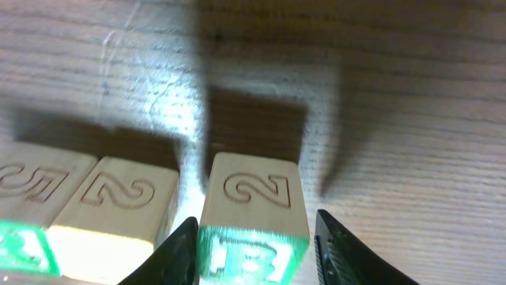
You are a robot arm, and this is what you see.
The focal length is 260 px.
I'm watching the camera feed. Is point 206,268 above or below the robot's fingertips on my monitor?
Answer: Below.
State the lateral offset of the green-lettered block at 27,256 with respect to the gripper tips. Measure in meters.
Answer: Left by 0.069 meters.
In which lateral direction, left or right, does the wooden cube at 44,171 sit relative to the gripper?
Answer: Left.
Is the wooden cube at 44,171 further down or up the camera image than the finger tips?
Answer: Up.
